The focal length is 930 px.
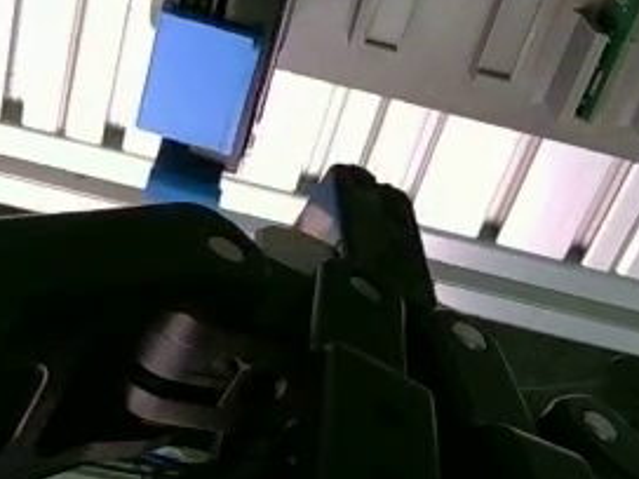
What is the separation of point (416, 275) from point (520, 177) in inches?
9.87

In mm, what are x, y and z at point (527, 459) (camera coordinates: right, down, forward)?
(22, 23, 98)

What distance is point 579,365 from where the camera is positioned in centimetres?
143.3

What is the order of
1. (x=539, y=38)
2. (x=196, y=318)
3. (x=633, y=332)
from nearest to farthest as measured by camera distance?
(x=196, y=318) < (x=539, y=38) < (x=633, y=332)

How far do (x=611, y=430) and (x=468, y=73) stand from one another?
24.3 centimetres

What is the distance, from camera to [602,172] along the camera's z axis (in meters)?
0.379

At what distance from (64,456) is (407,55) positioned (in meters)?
0.265

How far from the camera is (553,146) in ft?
1.222

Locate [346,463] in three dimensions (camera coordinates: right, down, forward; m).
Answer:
(0.002, 0.020, 0.084)

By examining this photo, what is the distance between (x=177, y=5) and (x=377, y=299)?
9.2 centimetres

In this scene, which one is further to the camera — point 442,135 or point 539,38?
point 442,135

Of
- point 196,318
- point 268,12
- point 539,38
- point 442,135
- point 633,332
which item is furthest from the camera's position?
point 633,332

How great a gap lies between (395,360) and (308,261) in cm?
3.0

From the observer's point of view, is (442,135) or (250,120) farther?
(442,135)

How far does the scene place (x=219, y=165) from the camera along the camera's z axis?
203 millimetres

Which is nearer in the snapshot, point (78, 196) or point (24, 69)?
point (24, 69)

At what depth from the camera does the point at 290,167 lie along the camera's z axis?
375 millimetres

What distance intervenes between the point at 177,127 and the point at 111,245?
94mm

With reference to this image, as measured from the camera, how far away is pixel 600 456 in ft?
0.379

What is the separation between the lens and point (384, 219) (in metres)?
0.151

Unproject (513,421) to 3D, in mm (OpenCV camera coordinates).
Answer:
(23, 22, 112)

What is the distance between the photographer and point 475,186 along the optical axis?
0.381m

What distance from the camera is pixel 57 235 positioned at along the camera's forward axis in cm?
10.2
